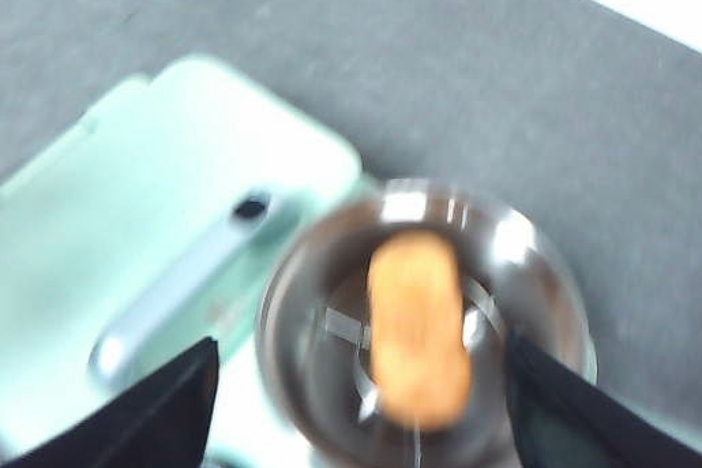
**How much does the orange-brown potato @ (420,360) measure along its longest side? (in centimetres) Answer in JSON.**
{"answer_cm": 9.7}

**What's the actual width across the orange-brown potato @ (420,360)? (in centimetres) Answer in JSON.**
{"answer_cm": 4.2}

